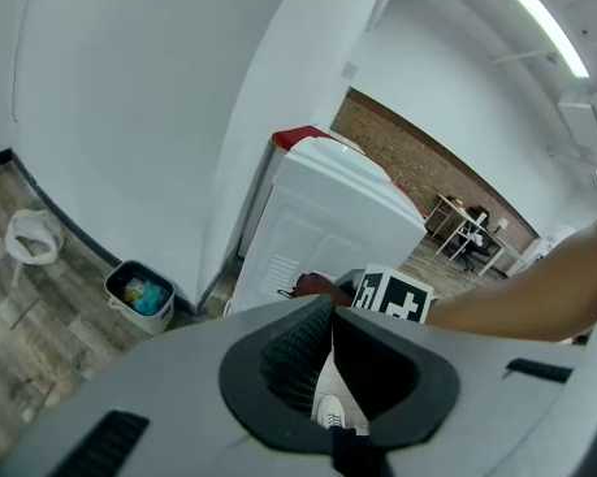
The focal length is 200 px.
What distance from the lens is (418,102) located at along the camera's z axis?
6.304 ft

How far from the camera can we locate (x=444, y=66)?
5.090 ft

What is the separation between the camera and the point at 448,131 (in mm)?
2022

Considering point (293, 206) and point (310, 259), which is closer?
point (293, 206)

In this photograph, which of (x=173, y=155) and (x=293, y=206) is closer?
(x=293, y=206)

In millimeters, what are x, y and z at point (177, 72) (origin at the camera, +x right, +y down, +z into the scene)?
(-291, -358, 324)

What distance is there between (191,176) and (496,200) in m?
4.205

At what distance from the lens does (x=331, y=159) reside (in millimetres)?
318

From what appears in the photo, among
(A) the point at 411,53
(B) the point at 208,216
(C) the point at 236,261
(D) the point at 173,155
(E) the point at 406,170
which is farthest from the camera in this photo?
(E) the point at 406,170

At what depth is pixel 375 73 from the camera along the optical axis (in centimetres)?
185.9

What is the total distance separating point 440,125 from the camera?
2.005m

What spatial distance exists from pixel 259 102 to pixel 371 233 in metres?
0.441

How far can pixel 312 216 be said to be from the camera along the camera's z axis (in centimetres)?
32.1

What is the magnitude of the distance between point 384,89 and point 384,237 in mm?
2693

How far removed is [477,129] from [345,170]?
327.1cm

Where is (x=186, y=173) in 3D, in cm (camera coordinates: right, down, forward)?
(-28.9, -15.7, 46.2)

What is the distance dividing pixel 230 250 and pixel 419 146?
281.9cm

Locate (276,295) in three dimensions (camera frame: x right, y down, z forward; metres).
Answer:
(-0.051, 0.130, 0.448)

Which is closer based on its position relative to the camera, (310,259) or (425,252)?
(310,259)

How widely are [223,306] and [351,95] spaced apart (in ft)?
9.198

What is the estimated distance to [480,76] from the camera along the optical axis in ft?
4.701

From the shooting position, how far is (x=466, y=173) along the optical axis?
2307 mm

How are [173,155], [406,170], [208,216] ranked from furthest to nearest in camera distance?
[406,170], [208,216], [173,155]
